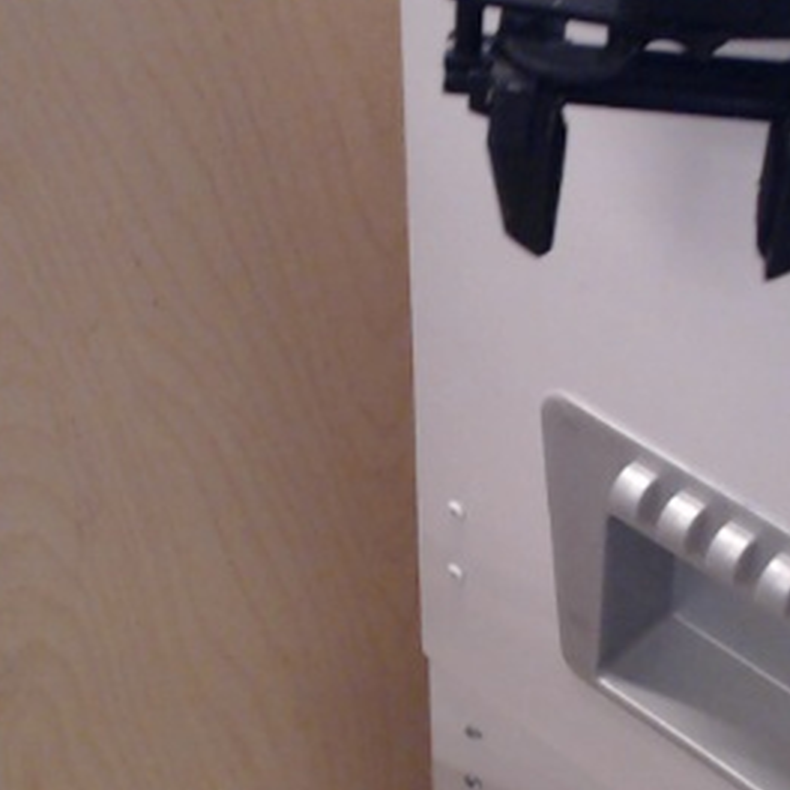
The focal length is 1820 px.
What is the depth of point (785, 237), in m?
0.411
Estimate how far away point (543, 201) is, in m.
0.412
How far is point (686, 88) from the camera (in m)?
0.394
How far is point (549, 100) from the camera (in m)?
0.390
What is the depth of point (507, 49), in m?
0.391
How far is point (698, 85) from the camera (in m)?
0.393
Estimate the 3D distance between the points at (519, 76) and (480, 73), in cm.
1.4
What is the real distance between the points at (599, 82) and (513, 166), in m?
0.026
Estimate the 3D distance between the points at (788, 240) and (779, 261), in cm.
0.7
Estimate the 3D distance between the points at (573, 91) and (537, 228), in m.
0.035
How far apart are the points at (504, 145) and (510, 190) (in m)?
0.013
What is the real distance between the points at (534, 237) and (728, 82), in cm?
5.8
